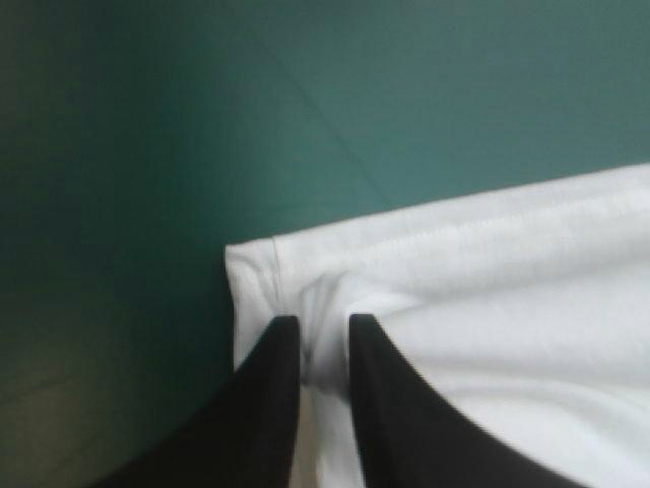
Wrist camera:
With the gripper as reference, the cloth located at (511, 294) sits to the right.
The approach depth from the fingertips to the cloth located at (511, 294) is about 0.052 m.
